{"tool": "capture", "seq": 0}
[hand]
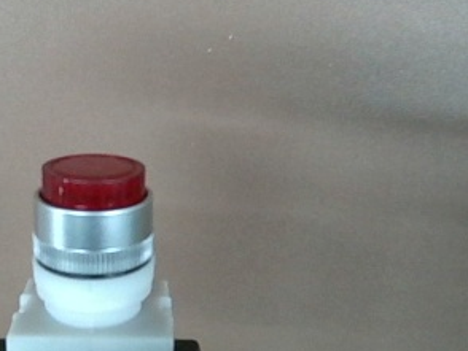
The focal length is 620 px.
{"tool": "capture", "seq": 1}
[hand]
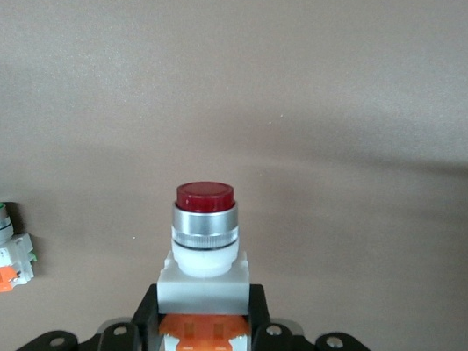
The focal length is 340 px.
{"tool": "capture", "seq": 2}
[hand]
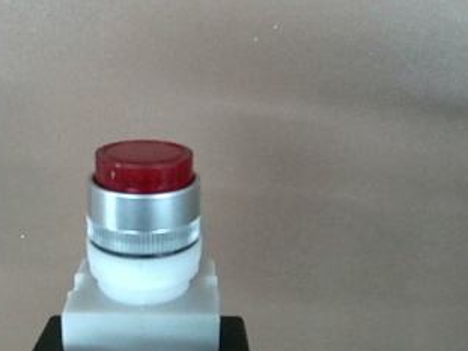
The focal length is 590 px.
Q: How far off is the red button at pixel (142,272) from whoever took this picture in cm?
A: approximately 13.4 centimetres
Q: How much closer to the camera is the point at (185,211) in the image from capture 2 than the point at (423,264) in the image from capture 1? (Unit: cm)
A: 14.6 centimetres
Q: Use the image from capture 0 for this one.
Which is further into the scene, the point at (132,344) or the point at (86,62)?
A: the point at (86,62)
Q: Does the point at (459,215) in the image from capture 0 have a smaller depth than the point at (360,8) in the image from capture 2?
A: no
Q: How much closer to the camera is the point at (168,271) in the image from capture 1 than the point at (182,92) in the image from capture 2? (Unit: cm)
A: 11.2 centimetres
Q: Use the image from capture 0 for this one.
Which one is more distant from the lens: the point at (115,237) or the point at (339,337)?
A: the point at (339,337)
